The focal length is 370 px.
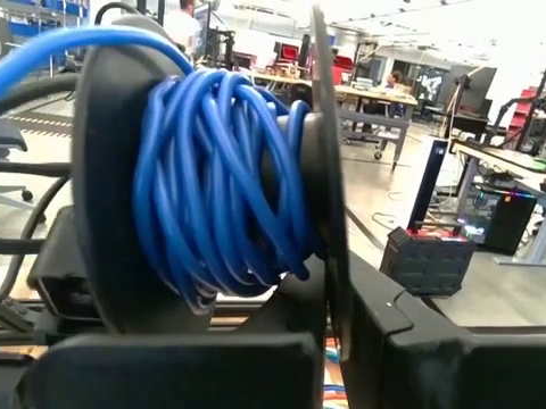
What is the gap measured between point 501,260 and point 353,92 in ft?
8.683

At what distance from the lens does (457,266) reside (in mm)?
2156

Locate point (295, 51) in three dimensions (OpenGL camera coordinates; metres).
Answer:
(0.304, 2.067, -4.897)

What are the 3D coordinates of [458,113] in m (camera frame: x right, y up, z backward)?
(1.822, 0.897, -3.461)

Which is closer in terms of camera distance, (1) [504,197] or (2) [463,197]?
(1) [504,197]

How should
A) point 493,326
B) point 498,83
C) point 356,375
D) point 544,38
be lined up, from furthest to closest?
point 544,38
point 498,83
point 493,326
point 356,375

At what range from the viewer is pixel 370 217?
3254 millimetres

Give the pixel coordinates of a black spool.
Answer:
(100, 170)

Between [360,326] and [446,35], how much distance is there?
5410 millimetres

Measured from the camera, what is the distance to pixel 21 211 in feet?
8.334

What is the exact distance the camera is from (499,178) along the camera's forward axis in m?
3.159

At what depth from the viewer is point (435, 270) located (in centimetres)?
213.2

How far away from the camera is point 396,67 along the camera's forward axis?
485.8cm

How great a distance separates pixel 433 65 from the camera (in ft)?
15.469

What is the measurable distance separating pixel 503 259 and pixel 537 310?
0.689 meters

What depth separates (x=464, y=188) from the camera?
10.885ft

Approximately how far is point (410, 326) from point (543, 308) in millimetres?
2873

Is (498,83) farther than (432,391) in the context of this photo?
Yes
